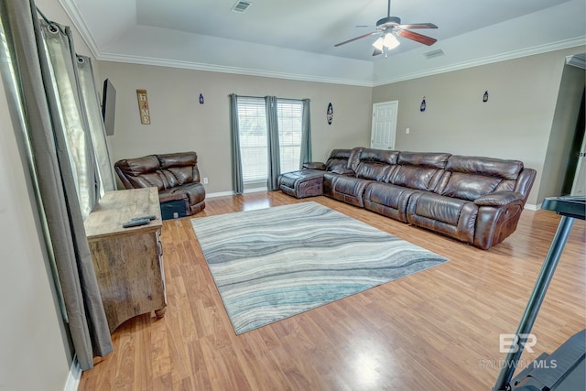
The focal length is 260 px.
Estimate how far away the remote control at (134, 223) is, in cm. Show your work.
Edge pixels: (122, 225), (150, 221)
Physical size across the line of sight ≈ 19.5 cm
Size in the image = √((150 - 122)² + (225 - 221)²) = 28 px
Depth = focal length · physical size / size in the image = 260 · 19.5 / 28 = 181.1 cm
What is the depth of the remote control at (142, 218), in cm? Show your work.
Edge pixels: (130, 219), (156, 217)
Physical size across the line of sight ≈ 18.8 cm
Size in the image = √((156 - 130)² + (219 - 217)²) = 26 px
Depth = focal length · physical size / size in the image = 260 · 18.8 / 26 = 188.0 cm
